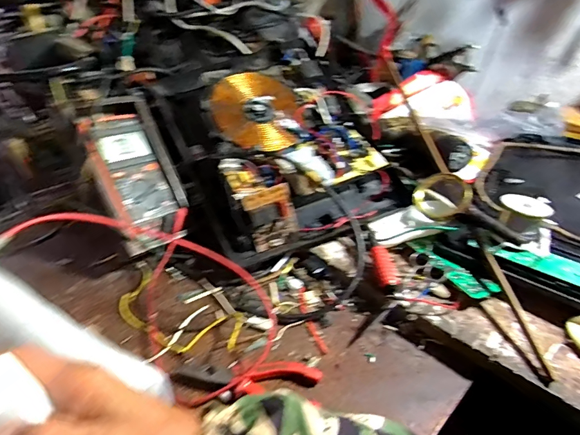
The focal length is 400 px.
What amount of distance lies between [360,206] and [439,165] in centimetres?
12.5

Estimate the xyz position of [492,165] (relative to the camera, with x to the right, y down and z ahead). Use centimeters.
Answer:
(32.0, -8.3, 64.1)

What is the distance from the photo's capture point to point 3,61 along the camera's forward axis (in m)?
0.508

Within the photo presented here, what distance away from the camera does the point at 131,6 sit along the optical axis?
2.433 feet

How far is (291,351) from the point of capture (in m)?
0.442

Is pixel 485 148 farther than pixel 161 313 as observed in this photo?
Yes

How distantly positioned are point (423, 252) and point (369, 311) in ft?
0.334

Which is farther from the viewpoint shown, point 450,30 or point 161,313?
point 450,30

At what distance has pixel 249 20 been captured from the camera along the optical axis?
0.896 metres

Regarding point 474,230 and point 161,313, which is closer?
point 161,313

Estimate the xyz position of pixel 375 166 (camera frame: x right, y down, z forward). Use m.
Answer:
(0.123, -0.074, 0.584)

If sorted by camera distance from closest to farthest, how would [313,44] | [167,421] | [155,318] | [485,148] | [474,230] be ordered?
[167,421], [155,318], [474,230], [485,148], [313,44]

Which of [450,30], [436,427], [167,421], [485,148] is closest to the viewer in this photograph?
[167,421]

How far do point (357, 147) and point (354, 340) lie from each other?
0.279 meters

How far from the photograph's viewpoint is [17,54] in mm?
509

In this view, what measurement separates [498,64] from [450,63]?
0.117 m

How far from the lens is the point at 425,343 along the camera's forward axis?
458mm

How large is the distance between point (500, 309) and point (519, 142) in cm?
37.4

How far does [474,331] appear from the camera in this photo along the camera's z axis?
442mm

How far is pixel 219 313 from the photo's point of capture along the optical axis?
1.560ft

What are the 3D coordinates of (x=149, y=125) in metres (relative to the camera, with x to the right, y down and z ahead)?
(-0.193, -0.126, 0.554)

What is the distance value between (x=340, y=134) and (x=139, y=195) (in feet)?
0.991

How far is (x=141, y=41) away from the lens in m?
0.737
